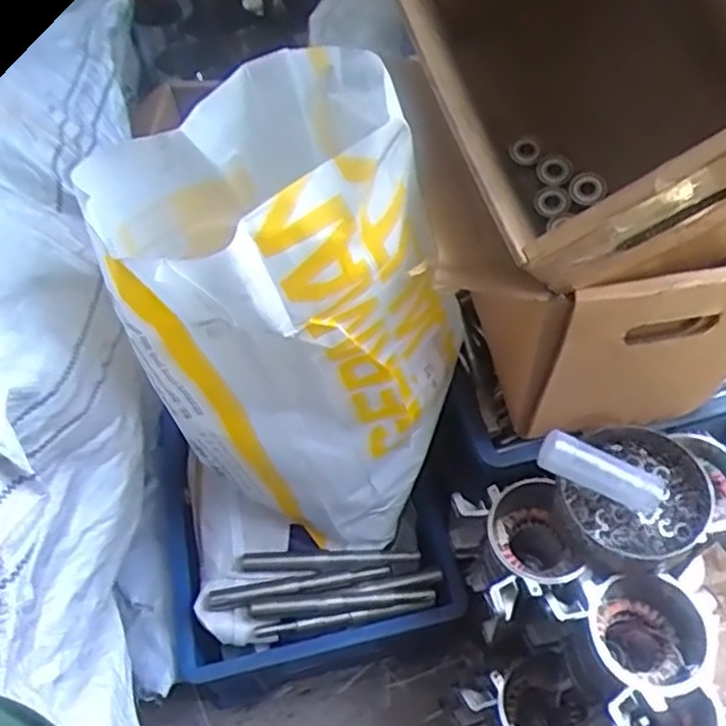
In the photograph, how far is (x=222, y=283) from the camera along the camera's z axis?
44.3 centimetres

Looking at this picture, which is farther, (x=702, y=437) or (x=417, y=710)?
(x=417, y=710)

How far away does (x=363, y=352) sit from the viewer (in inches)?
21.68

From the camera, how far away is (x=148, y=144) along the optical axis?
527mm

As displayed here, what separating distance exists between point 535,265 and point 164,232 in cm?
31.1

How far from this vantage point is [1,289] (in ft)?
1.746

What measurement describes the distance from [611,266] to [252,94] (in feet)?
1.001

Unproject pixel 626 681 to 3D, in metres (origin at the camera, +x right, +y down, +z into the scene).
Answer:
(0.209, 0.252, 0.565)

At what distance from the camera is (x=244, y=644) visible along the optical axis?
724 mm

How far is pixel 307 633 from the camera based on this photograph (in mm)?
720

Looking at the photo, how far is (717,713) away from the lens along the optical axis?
0.666 m

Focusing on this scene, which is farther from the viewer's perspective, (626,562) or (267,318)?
(626,562)

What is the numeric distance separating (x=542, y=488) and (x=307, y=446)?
22.4cm

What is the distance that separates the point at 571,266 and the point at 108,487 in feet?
1.275

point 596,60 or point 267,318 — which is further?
point 596,60

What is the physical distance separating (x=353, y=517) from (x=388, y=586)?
0.281ft

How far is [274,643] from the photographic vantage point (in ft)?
2.374

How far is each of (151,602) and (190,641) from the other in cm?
7.2

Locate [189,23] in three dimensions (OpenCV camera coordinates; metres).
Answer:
(-0.337, -0.659, 1.388)

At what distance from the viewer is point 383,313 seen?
0.536 m

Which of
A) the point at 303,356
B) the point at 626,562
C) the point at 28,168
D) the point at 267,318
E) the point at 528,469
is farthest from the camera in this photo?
the point at 28,168

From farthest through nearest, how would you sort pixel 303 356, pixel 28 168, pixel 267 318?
pixel 28 168
pixel 303 356
pixel 267 318

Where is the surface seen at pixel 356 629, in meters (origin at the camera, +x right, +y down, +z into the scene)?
(-0.007, 0.272, 0.727)
